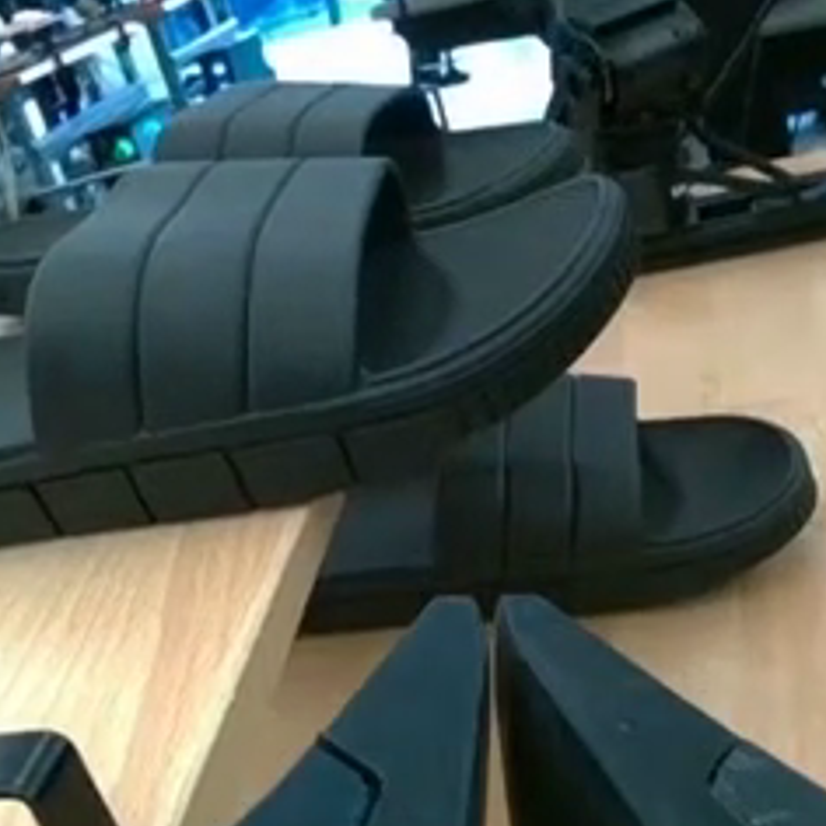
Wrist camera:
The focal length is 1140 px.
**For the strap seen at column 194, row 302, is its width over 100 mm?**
no

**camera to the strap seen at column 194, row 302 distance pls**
0.254 m

